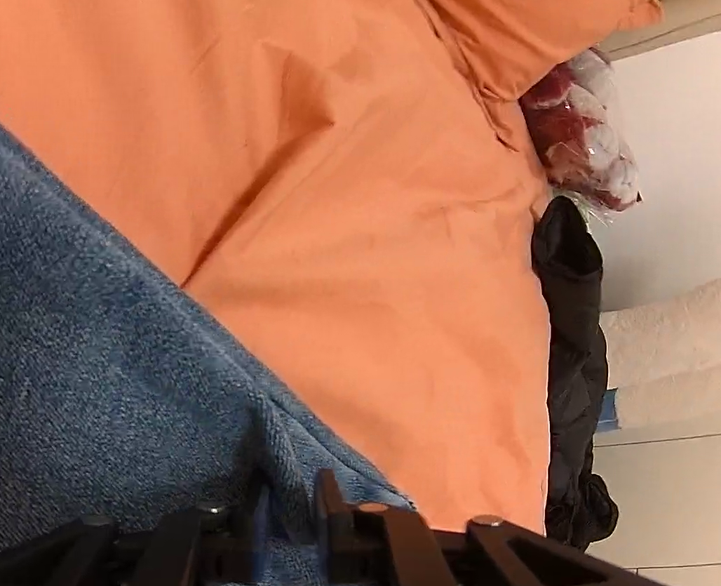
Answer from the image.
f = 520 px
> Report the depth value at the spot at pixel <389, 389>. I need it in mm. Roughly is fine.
258 mm
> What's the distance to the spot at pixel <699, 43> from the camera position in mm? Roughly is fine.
697 mm
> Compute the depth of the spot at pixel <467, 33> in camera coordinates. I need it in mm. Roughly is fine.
464 mm
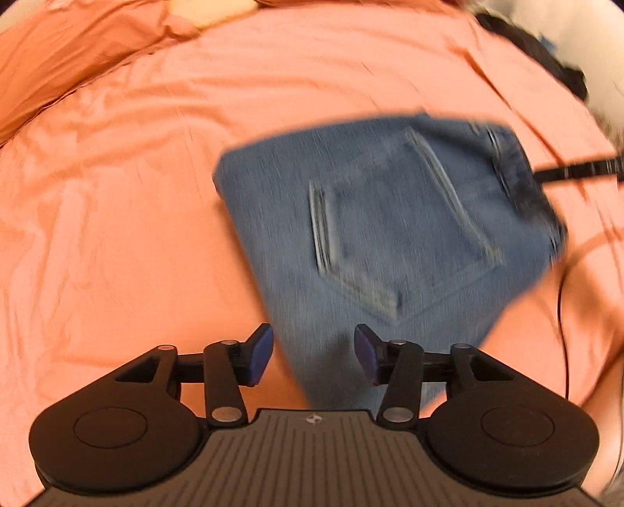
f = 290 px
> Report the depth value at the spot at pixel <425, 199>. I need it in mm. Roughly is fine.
196 mm
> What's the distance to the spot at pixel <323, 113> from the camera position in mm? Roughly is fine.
324 mm
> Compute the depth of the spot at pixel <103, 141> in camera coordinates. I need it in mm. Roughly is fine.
315 mm
